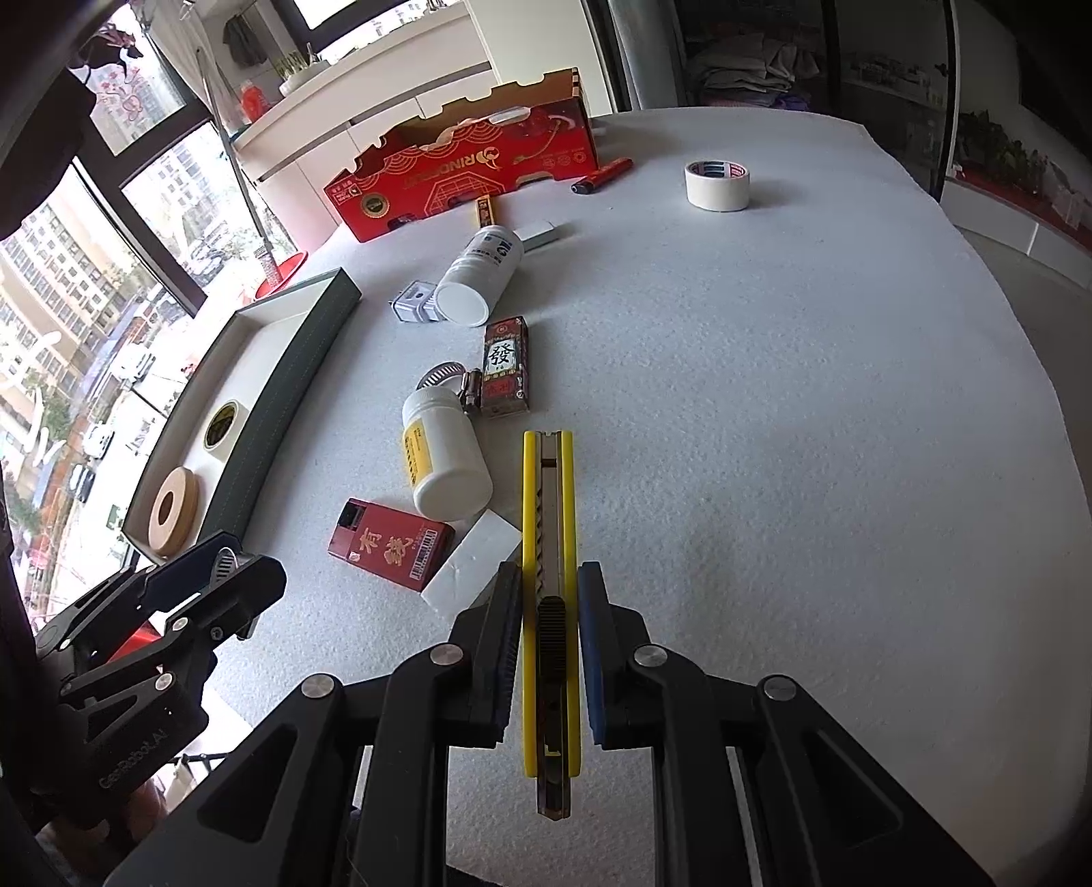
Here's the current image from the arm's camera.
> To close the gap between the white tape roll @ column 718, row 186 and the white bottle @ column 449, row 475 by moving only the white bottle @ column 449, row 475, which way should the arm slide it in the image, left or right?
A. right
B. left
A
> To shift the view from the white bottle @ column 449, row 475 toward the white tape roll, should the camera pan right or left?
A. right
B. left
A
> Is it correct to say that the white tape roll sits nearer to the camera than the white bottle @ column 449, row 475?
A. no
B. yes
A
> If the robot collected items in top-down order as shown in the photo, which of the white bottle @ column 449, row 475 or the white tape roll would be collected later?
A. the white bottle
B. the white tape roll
A
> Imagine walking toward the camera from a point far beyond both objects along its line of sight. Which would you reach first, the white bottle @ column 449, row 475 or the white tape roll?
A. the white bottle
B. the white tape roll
B
